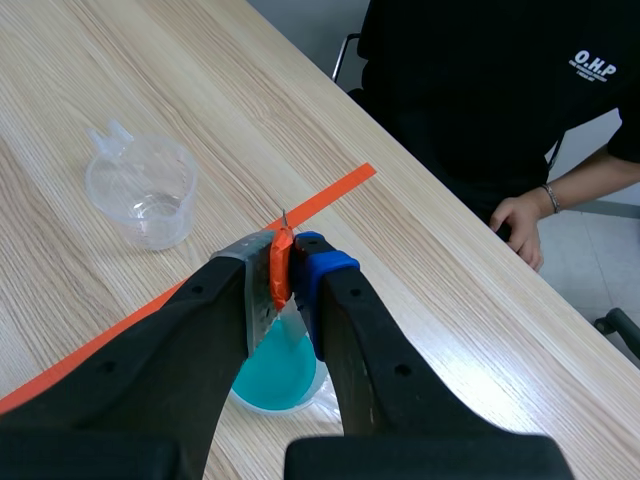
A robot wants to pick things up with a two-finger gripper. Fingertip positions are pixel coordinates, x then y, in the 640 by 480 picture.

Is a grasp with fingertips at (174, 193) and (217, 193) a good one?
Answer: Yes

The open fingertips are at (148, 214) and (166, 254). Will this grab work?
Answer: Yes

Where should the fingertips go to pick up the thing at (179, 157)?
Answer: [[144, 255], [145, 212]]

